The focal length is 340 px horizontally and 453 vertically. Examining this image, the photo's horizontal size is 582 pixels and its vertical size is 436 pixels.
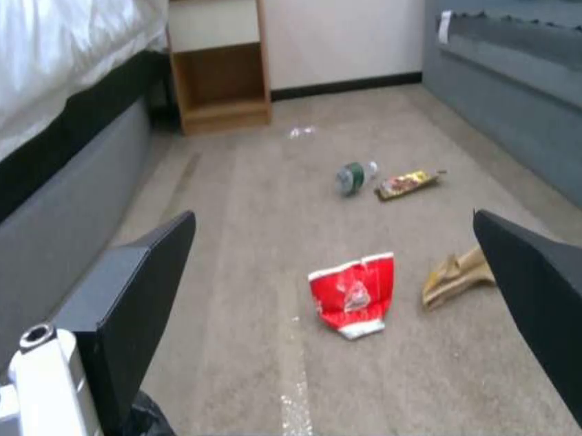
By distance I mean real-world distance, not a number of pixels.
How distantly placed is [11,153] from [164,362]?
40.4cm

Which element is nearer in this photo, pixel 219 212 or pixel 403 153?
pixel 219 212

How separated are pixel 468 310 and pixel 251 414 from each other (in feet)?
1.359

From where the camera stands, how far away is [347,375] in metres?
0.548

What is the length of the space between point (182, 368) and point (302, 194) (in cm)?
54.8

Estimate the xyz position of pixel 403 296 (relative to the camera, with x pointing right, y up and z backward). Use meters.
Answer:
(0.226, -0.118, -0.664)

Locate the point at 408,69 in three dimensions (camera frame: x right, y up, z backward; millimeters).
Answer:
(643, 610, -1806)

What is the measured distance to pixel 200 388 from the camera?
56.4 cm

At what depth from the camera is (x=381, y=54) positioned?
1.775m

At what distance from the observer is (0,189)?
2.024ft

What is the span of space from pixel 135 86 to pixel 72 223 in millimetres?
594

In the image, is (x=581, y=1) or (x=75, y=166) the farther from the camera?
(x=581, y=1)

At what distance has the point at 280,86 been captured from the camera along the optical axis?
5.945ft

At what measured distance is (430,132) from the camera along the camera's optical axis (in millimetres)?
1291

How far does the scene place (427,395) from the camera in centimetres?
50.6

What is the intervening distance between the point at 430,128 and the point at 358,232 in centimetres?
67.3

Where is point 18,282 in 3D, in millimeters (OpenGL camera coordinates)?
(-513, -91, -655)

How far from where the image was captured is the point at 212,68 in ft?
5.633

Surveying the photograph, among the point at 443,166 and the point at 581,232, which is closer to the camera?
the point at 581,232

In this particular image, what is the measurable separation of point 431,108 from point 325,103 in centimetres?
51.5

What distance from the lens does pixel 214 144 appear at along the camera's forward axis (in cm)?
143.1

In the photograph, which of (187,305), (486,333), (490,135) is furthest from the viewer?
(490,135)

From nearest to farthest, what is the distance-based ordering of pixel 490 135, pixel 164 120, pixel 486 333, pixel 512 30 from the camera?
pixel 486 333 → pixel 512 30 → pixel 490 135 → pixel 164 120
